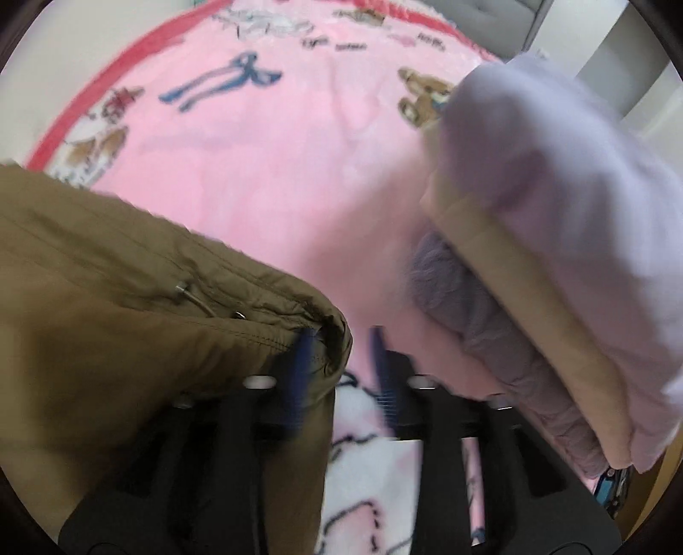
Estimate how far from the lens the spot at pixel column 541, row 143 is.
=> ~6.2 cm
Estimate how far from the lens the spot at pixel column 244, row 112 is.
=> ~26.0 cm
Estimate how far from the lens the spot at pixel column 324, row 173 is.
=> ~25.2 cm
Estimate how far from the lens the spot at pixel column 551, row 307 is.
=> ~12.8 cm
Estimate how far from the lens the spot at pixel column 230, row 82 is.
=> ~27.8 cm
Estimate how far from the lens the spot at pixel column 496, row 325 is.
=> ~18.3 cm
